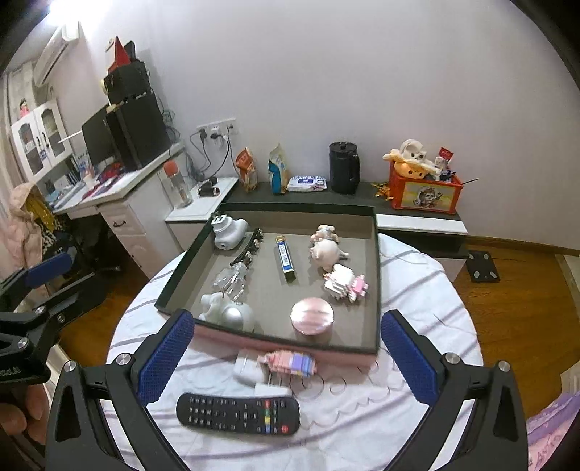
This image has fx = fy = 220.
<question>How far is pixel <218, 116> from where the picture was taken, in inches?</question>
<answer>About 39.3 inches</answer>
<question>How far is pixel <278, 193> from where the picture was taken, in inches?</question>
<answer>About 43.5 inches</answer>
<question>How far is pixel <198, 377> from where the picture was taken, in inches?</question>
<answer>About 9.4 inches</answer>
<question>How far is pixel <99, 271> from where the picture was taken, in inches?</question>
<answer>About 57.5 inches</answer>
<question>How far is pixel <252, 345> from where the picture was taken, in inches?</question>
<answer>About 9.3 inches</answer>
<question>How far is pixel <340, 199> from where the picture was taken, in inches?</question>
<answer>About 39.5 inches</answer>
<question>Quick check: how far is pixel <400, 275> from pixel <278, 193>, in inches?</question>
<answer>About 34.9 inches</answer>
